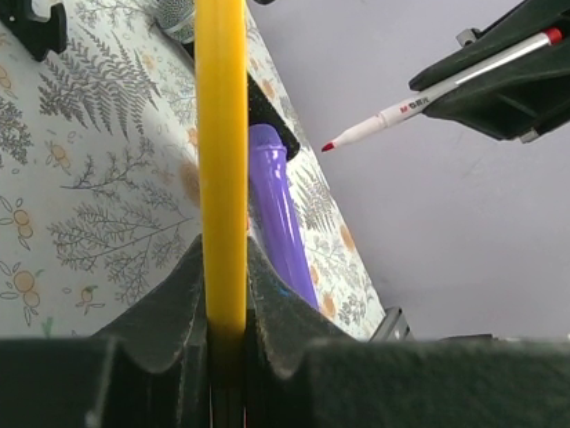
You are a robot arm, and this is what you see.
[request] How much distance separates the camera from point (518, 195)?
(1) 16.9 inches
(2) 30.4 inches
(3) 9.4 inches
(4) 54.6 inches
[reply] 2
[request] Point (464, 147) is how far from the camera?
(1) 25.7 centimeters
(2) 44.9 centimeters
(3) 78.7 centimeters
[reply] 3
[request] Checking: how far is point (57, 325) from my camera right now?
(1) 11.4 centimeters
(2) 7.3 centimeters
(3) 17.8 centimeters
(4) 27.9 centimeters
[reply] 4
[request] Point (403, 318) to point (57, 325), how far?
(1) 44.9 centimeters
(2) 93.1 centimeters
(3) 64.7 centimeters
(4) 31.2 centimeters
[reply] 3
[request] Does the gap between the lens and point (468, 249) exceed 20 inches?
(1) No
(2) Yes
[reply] 2
